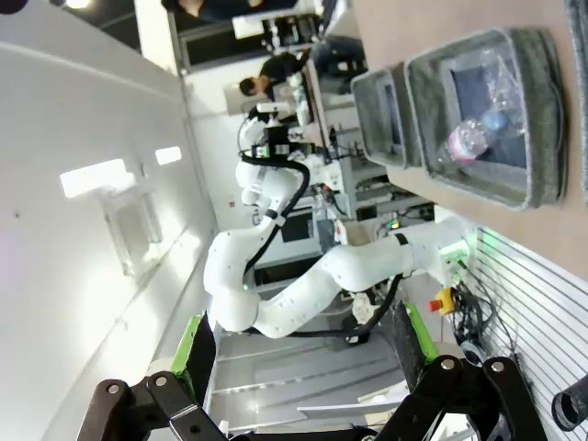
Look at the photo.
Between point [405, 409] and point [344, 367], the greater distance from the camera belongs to point [344, 367].
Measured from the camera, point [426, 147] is 0.56 meters away.
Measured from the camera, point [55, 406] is 1.29 meters away.
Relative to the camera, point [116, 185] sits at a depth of 2.79 meters.
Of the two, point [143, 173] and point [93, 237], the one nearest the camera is point [93, 237].
